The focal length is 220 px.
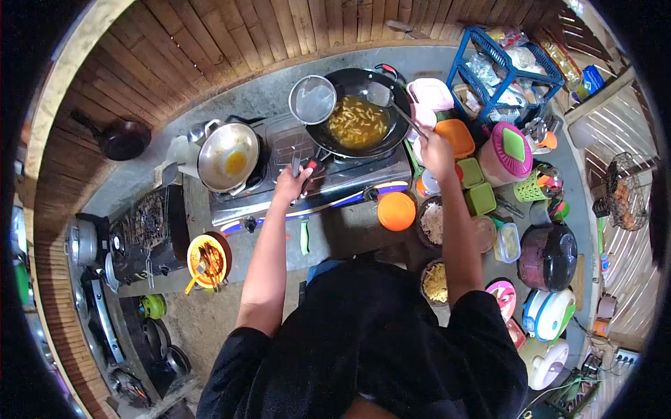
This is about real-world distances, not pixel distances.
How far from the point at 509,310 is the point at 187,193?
1.519 metres

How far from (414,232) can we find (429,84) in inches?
23.86

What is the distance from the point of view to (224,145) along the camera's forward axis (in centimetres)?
63.6

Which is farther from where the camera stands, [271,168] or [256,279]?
[271,168]

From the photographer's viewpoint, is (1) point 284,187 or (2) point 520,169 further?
(2) point 520,169

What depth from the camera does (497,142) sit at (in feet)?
1.793

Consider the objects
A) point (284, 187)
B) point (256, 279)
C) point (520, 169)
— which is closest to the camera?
point (256, 279)

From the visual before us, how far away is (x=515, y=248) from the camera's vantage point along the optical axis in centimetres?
63.9

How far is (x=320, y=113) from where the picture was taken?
0.567 m

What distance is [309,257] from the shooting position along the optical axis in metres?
0.739

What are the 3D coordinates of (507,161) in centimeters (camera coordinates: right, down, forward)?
(57.4, -19.3, 54.4)

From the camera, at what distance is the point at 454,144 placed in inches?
25.79

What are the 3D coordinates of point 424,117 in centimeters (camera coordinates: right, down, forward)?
(30.6, -35.6, 65.6)

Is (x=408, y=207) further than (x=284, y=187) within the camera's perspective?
Yes

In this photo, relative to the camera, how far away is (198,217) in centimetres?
77.2

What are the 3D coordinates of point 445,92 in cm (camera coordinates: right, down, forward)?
(43.5, -51.2, 68.4)

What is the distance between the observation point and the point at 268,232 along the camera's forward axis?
0.407 m

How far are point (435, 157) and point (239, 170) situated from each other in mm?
605

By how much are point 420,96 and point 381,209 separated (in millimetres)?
481

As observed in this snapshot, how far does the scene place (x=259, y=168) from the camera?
26.06 inches

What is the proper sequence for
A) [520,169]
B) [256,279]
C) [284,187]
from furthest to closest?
[520,169] > [284,187] > [256,279]

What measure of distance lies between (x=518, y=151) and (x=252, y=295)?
89.4 cm

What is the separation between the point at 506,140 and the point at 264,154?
2.774 feet
